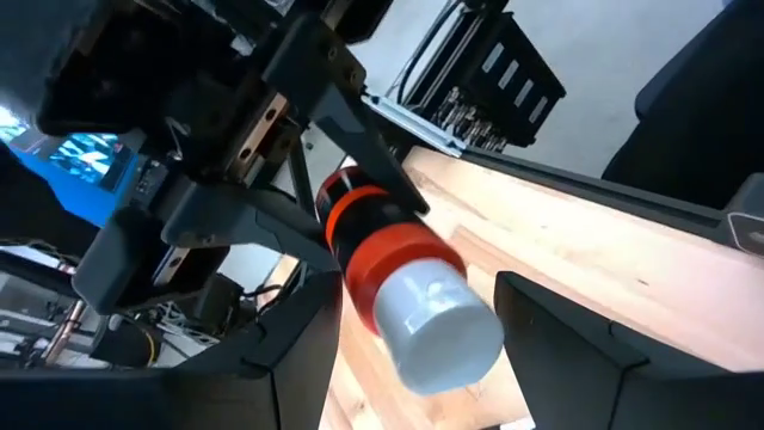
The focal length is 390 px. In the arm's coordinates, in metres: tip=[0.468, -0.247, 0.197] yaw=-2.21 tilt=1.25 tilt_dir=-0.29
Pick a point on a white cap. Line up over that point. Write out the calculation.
White cap: pixel (438, 326)
Spot straight below the gripper: (421, 286)
Offset right in the picture ≈ 0.015 m
Offset up in the picture ≈ -0.022 m
Picture right, in the arm's axes = (cos(yaw), sin(yaw)) = (cos(-2.21), sin(-2.21)) = (-0.597, -0.803)
Picture up, in the arm's axes = (-sin(yaw), cos(yaw)) = (0.803, -0.597)
Move = offset right × picture right + offset up × picture up = 0.015 × (-0.597, -0.803) + (-0.022) × (0.803, -0.597) = (-0.027, 0.001) m
Goal = tip + move = (0.468, -0.247) + (-0.027, 0.001) = (0.441, -0.246) m
Length of the move = √((-0.027)² + 0.001²) = 0.027 m
Lined up before the move (within 0.02 m)? 0.027 ≥ 0.02, so no
